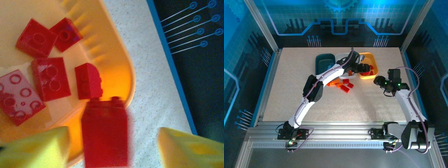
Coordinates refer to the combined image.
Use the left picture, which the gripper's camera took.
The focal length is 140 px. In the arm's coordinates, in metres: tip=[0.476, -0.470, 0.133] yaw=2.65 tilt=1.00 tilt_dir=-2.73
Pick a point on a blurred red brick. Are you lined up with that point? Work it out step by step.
Blurred red brick: at (105, 135)
Going straight down, the gripper lands at: (113, 133)
Offset right in the picture ≈ -0.007 m
Offset up in the picture ≈ 0.000 m
Picture right, in the arm's axes = (cos(yaw), sin(yaw)) = (cos(2.65), sin(2.65)) = (-0.882, 0.472)
Picture up, in the arm's axes = (-sin(yaw), cos(yaw)) = (-0.472, -0.882)
Move = offset right × picture right + offset up × picture up = -0.007 × (-0.882, 0.472) + 0.000 × (-0.472, -0.882) = (0.006, -0.003) m
New position = tip + move = (0.476, -0.470) + (0.006, -0.003) = (0.482, -0.473) m
Length of the move = √(0.006² + (-0.003)²) = 0.007 m
Lined up (within 0.02 m)? 0.007 < 0.02, so yes
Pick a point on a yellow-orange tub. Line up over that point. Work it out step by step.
Yellow-orange tub: at (118, 59)
Going straight down, the gripper lands at: (113, 133)
Offset right in the picture ≈ 0.060 m
Offset up in the picture ≈ 0.091 m
Picture right, in the arm's axes = (cos(yaw), sin(yaw)) = (cos(2.65), sin(2.65)) = (-0.882, 0.472)
Picture up, in the arm's axes = (-sin(yaw), cos(yaw)) = (-0.472, -0.882)
Move = offset right × picture right + offset up × picture up = 0.060 × (-0.882, 0.472) + 0.091 × (-0.472, -0.882) = (-0.096, -0.052) m
New position = tip + move = (0.476, -0.470) + (-0.096, -0.052) = (0.380, -0.522) m
Length of the move = √((-0.096)² + (-0.052)²) = 0.109 m
Lined up to begin with (within 0.02 m)? 0.109 ≥ 0.02, so no
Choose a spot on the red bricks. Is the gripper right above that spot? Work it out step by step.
Red bricks: at (50, 78)
Going straight down, the gripper lands at: (113, 133)
Offset right in the picture ≈ -0.020 m
Offset up in the picture ≈ 0.053 m
Picture right, in the arm's axes = (cos(yaw), sin(yaw)) = (cos(2.65), sin(2.65)) = (-0.882, 0.472)
Picture up, in the arm's axes = (-sin(yaw), cos(yaw)) = (-0.472, -0.882)
Move = offset right × picture right + offset up × picture up = -0.020 × (-0.882, 0.472) + 0.053 × (-0.472, -0.882) = (-0.007, -0.056) m
New position = tip + move = (0.476, -0.470) + (-0.007, -0.056) = (0.469, -0.526) m
Length of the move = √((-0.007)² + (-0.056)²) = 0.056 m
Lined up (within 0.02 m)? 0.056 ≥ 0.02, so no
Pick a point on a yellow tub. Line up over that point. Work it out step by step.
Yellow tub: at (129, 80)
Going straight down, the gripper lands at: (113, 133)
Offset right in the picture ≈ 0.073 m
Offset up in the picture ≈ 0.062 m
Picture right, in the arm's axes = (cos(yaw), sin(yaw)) = (cos(2.65), sin(2.65)) = (-0.882, 0.472)
Picture up, in the arm's axes = (-sin(yaw), cos(yaw)) = (-0.472, -0.882)
Move = offset right × picture right + offset up × picture up = 0.073 × (-0.882, 0.472) + 0.062 × (-0.472, -0.882) = (-0.094, -0.020) m
New position = tip + move = (0.476, -0.470) + (-0.094, -0.020) = (0.382, -0.490) m
Length of the move = √((-0.094)² + (-0.020)²) = 0.096 m
Lined up to begin with (within 0.02 m)? 0.096 ≥ 0.02, so no
